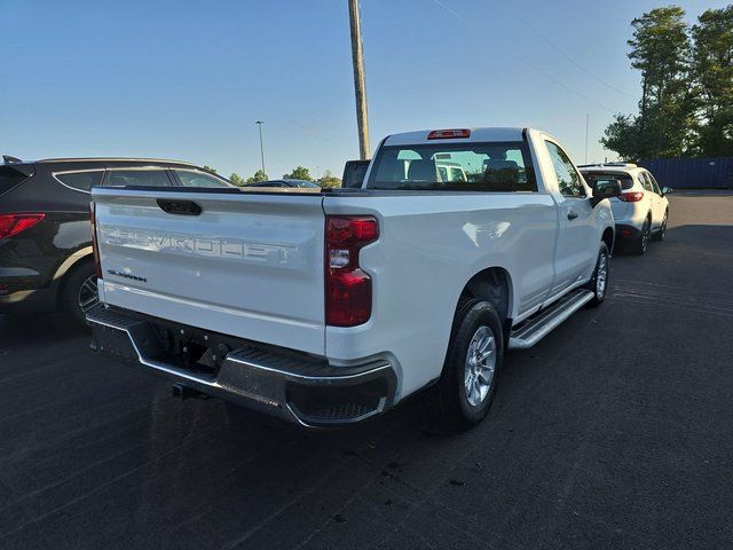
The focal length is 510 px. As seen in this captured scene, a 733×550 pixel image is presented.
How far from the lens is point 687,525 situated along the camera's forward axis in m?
2.34

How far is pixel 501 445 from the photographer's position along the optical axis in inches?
121

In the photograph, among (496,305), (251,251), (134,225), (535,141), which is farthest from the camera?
(535,141)

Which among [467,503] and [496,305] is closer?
[467,503]

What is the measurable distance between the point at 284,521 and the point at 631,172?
9.90 m

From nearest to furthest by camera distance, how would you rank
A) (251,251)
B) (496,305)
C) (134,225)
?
(251,251) < (134,225) < (496,305)

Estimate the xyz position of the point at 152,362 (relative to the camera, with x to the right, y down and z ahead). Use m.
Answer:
(-1.17, 0.48, 2.81)

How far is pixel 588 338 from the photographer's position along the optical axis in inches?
199

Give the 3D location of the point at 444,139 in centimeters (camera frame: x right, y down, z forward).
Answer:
(70, -121, 456)

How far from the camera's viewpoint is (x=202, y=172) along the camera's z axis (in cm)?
671

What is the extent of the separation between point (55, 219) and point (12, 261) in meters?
0.55

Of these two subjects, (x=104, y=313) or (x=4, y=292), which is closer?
(x=104, y=313)

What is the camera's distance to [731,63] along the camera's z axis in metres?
45.9

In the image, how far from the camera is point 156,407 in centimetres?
363

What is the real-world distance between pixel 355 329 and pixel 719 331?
4704 millimetres

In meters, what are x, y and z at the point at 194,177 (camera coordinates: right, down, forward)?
(-2.23, -1.27, 6.62)

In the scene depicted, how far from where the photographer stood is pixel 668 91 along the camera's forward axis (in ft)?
155

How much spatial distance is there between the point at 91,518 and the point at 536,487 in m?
2.21

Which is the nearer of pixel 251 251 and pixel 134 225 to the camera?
pixel 251 251

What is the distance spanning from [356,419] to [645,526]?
1.41 meters

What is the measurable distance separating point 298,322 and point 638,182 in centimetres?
980

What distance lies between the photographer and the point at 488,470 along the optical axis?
280 centimetres

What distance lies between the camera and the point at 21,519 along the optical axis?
246 centimetres
